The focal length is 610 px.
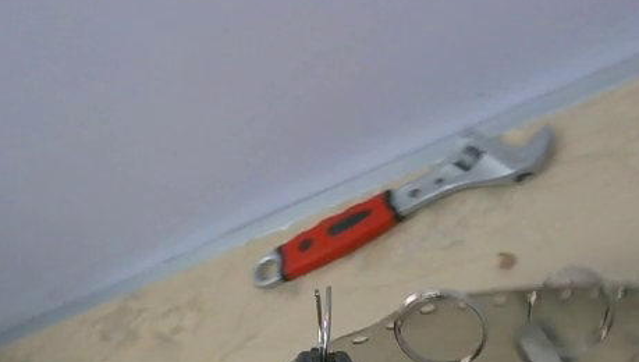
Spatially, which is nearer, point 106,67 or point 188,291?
point 106,67

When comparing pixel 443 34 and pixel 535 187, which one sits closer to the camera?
pixel 535 187

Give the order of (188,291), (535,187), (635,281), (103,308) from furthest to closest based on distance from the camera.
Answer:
(103,308), (188,291), (535,187), (635,281)

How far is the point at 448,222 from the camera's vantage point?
0.436 m

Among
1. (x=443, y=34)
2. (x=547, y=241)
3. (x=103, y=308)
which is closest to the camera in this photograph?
(x=547, y=241)

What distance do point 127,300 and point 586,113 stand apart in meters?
0.443

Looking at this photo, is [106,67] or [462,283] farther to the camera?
[106,67]

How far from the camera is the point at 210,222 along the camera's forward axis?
582 mm

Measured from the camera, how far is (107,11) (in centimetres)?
43.0

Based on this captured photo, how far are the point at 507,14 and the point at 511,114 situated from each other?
77 millimetres

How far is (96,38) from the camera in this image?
1.457 ft

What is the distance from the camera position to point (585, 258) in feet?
1.191

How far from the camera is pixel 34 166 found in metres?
0.531

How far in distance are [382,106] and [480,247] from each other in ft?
0.481

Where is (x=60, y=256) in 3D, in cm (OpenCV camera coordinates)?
(-26.6, 7.9, 62.1)

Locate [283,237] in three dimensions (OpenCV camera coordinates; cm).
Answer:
(-3.1, 4.9, 52.2)

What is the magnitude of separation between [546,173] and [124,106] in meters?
0.323

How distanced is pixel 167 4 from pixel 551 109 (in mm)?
285

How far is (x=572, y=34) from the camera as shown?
44.8 cm

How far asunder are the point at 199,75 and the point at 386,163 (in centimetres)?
16.8

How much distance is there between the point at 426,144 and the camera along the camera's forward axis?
1.662 ft

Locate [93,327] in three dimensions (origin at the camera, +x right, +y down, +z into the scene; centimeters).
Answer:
(-22.4, 14.6, 59.3)

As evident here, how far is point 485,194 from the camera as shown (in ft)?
1.424
